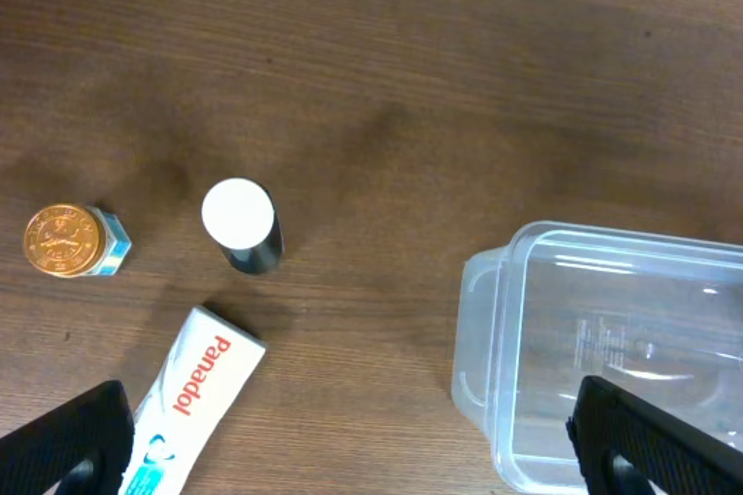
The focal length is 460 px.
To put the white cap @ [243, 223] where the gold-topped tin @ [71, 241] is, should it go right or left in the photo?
Left
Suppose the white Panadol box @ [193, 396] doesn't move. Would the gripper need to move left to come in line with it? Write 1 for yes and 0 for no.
1
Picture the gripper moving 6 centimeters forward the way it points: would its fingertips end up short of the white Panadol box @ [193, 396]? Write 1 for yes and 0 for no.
1
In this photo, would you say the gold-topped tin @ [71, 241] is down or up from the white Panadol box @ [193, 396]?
Up
